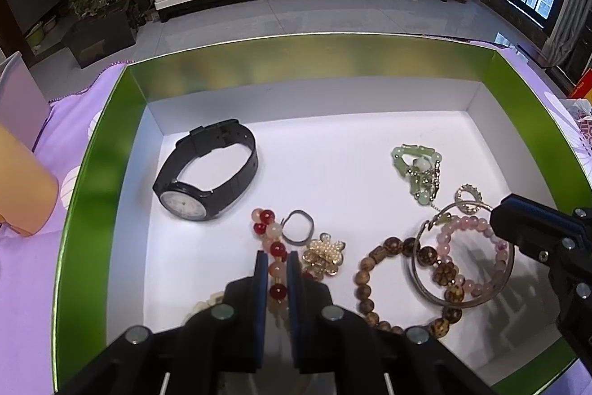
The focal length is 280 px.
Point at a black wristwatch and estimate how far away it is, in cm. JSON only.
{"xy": [188, 202], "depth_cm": 15.1}
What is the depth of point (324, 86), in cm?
18.1
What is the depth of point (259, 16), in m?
1.229
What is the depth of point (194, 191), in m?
0.146
